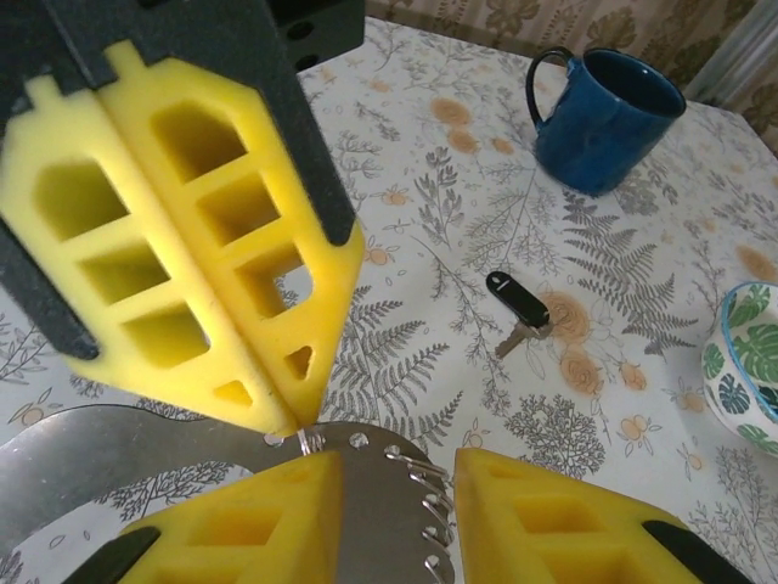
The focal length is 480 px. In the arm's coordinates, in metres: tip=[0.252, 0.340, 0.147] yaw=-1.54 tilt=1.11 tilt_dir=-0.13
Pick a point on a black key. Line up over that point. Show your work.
Black key: at (519, 298)
Where the gripper would land: (378, 492)
Offset right in the picture ~ 0.126 m
Offset up in the picture ~ 0.154 m
Picture right, in the arm's axes = (cos(yaw), sin(yaw)) = (cos(-1.54), sin(-1.54)) = (0.031, -1.000)
Picture up, in the arm's axes = (-sin(yaw), cos(yaw)) = (1.000, 0.031)
Move = offset right * picture right + offset up * picture up = 0.126 * (0.031, -1.000) + 0.154 * (1.000, 0.031) = (0.158, -0.121) m
Goal = tip + move = (0.252, 0.340) + (0.158, -0.121) = (0.410, 0.219) m
Distance to move = sqrt(0.158**2 + (-0.121)**2) = 0.199 m
Lined up before the move (within 0.02 m)? 0.199 >= 0.02, so no
